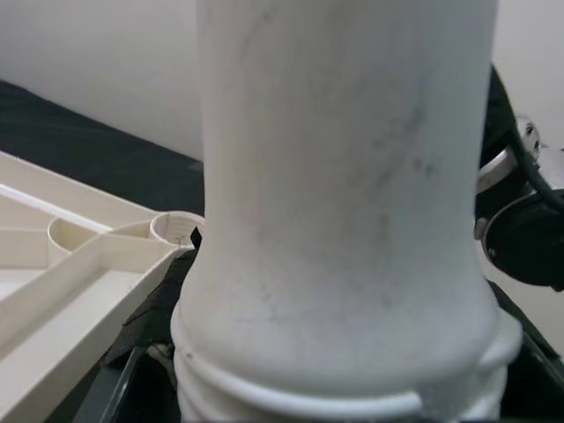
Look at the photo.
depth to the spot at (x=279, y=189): 5.5 cm
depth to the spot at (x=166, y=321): 6.8 cm
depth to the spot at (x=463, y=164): 5.7 cm
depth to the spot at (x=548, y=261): 20.6 cm
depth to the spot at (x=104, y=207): 31.3 cm
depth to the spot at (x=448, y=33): 4.9 cm
